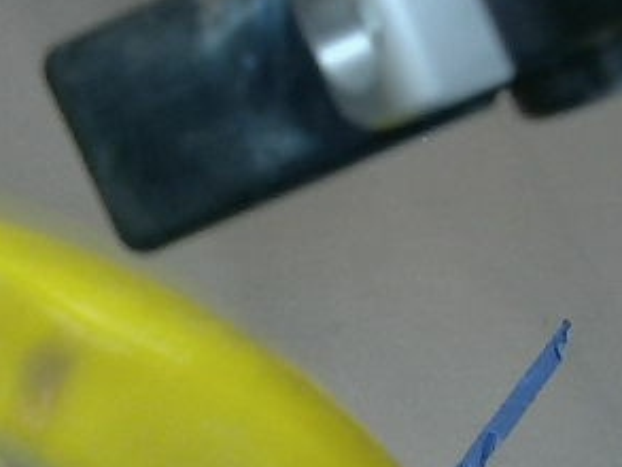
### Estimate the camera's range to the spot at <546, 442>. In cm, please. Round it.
40 centimeters

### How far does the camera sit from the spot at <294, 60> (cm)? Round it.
9 centimeters

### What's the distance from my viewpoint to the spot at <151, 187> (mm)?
97 millimeters

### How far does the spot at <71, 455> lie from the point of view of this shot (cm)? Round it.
16 centimeters

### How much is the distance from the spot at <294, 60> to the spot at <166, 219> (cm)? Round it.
2 centimeters

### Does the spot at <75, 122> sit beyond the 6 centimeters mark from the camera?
Yep

